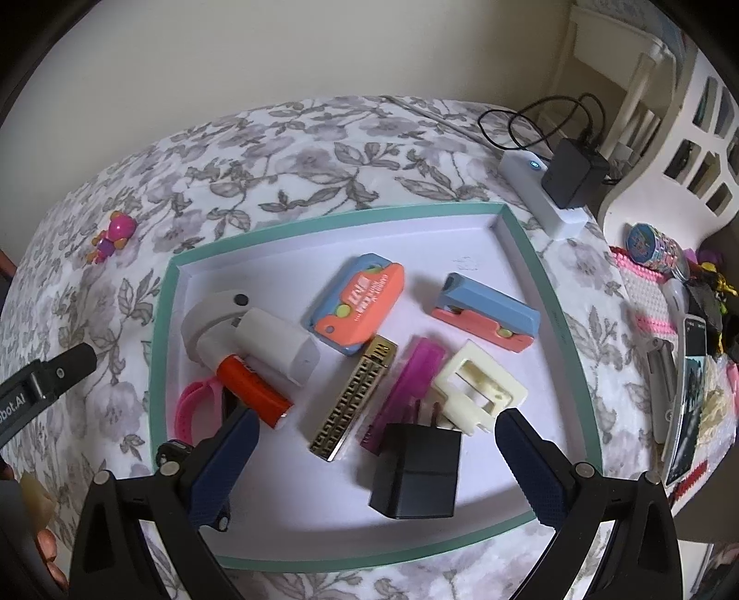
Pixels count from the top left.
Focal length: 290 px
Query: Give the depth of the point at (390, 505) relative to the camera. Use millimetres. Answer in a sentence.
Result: The point at (390, 505) has a depth from the camera of 118 millimetres.
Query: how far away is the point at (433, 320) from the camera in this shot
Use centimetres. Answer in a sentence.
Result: From the lens, the point at (433, 320) is about 20.1 centimetres away.
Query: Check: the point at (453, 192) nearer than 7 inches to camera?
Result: No.
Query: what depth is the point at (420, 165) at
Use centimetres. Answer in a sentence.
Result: The point at (420, 165) is at a depth of 27.3 centimetres.
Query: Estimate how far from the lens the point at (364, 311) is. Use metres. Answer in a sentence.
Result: The point at (364, 311) sits 0.178 metres from the camera.
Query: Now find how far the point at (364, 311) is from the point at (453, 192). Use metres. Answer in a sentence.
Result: The point at (453, 192) and the point at (364, 311) are 0.172 metres apart.
